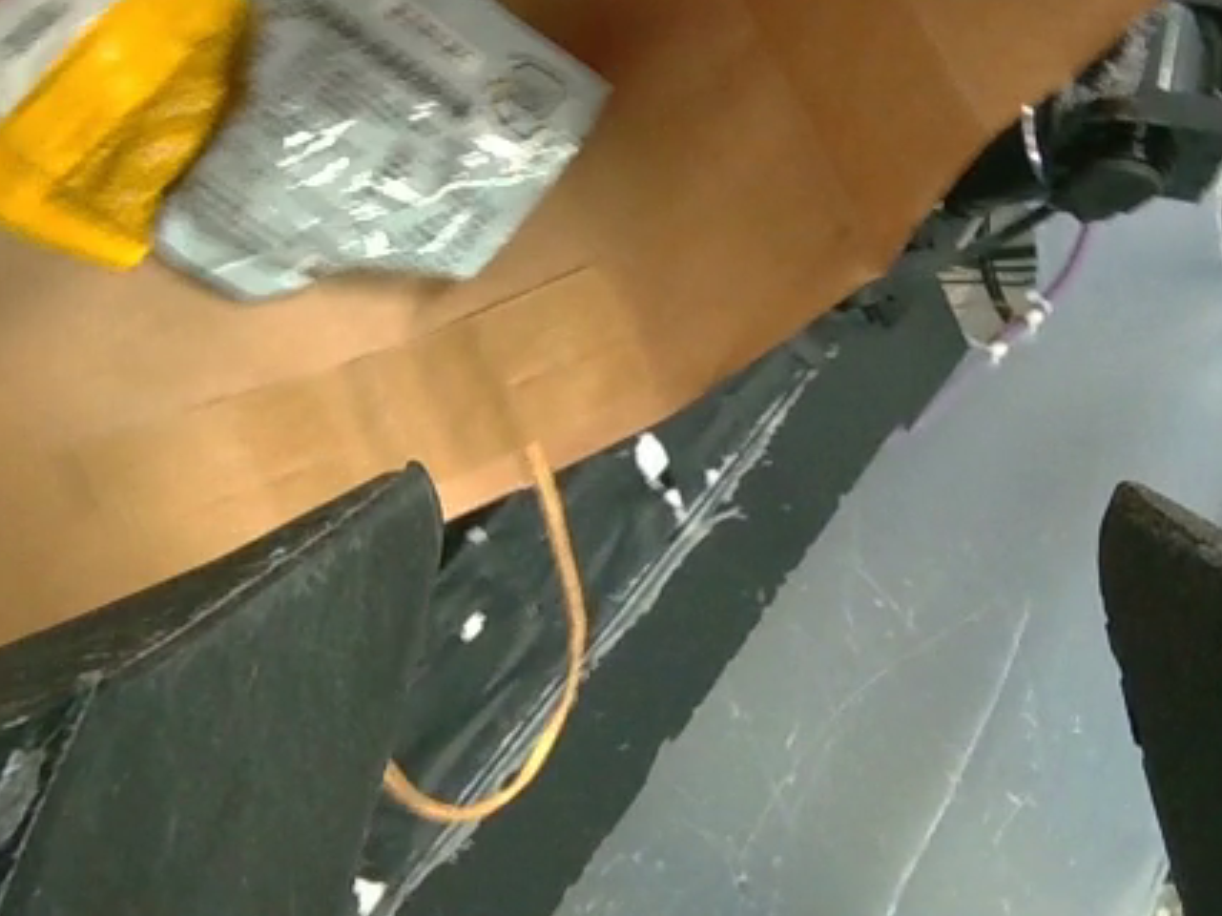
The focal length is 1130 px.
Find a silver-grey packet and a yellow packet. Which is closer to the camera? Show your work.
Silver-grey packet: pixel (382, 135), depth ~ 29.0 cm
Yellow packet: pixel (81, 61), depth ~ 25.9 cm
Compare the depths: 25.9 < 29.0
Answer: yellow packet
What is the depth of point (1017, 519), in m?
0.580
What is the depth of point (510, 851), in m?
0.366
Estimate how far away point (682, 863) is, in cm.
41.7
